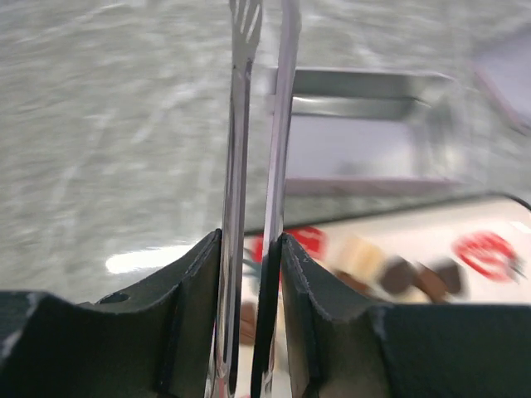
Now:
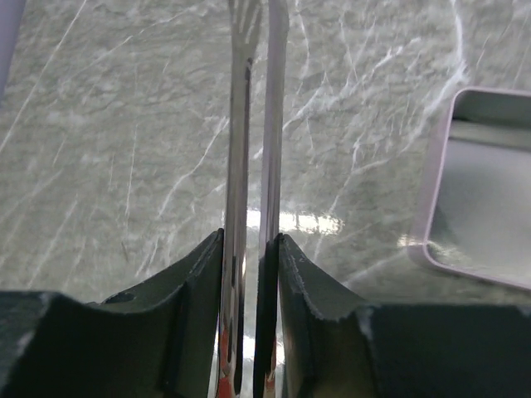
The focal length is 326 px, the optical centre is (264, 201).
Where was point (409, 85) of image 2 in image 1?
hidden
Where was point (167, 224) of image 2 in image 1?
[64, 211]
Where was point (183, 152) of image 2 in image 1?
[70, 147]
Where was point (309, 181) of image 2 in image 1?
[186, 152]
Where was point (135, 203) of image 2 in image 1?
[26, 200]
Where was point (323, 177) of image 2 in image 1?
[196, 148]
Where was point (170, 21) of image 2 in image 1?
[34, 39]
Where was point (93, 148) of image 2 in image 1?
out of view
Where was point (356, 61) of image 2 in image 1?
[205, 63]
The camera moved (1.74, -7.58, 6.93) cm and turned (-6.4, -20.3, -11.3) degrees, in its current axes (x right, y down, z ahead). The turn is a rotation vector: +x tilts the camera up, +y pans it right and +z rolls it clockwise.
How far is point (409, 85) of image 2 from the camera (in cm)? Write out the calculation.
In image 1: hidden, so can't triangulate
Estimated depth ≈ 26.2 cm
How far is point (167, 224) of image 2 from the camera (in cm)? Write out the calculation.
In image 1: (64, 211)
Lens distortion: small
Without the rotation = (64, 211) rotated by (6.4, 20.3, 11.3) degrees = (203, 151)
Disparity in y = 151 − 224 = -73 px
Pixels from centre = 151 − 201 = -50 px
Depth = (focal length × move down − pixels from centre × move ahead) / disparity = (326 × (-7.58) − (-50) × 6.93) / (-73) = (-2471.08 − (-346.5)) / (-73) = -2124.58 / (-73) = 29.1 cm
